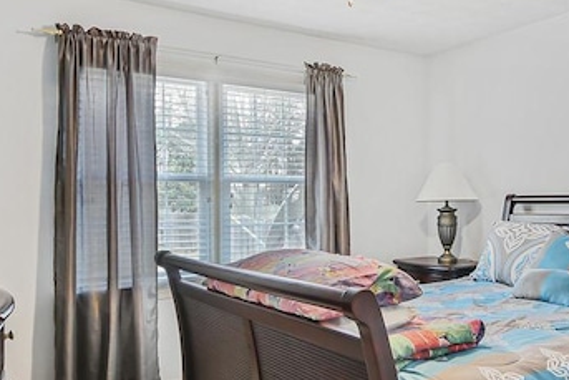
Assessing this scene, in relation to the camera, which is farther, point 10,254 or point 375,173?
point 375,173

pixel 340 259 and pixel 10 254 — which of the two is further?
pixel 10 254

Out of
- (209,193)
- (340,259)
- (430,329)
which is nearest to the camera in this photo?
(430,329)

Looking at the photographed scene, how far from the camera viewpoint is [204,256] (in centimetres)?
408

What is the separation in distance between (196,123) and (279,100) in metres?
0.67

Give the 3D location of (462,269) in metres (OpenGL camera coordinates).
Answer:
(1.32, -0.59, -4.06)

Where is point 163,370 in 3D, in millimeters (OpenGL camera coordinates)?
(-788, -1209, -3916)

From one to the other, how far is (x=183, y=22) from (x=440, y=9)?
1.73 meters

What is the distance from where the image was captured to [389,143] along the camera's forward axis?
189 inches

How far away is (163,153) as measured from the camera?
394 centimetres

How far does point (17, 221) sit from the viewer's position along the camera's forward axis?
139 inches

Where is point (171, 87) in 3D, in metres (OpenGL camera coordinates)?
(-0.73, 0.68, -3.97)

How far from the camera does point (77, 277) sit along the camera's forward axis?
3508 millimetres

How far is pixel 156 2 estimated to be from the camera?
12.6 feet

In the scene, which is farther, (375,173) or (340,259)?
(375,173)

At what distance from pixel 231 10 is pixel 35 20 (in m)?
1.16

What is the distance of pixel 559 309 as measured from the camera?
2567 millimetres

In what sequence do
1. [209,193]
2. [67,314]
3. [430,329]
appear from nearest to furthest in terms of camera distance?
1. [430,329]
2. [67,314]
3. [209,193]

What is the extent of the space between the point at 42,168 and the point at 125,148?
0.47 meters

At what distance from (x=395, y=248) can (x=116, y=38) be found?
2.66 m

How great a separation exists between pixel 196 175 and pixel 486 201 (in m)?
2.22

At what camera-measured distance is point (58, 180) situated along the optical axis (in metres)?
3.49

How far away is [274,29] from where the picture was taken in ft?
14.1
